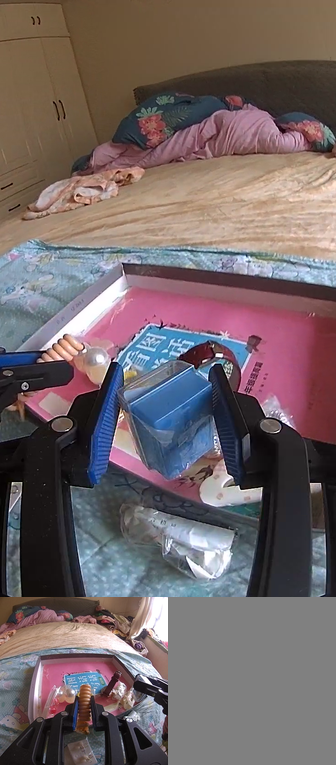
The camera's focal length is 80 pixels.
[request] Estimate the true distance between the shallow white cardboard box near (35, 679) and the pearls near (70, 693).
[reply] 101mm
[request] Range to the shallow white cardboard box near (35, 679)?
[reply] 178mm
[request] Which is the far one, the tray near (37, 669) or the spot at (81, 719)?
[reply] The tray near (37, 669)
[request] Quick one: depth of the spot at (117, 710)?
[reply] 184mm
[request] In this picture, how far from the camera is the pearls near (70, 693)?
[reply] 159mm
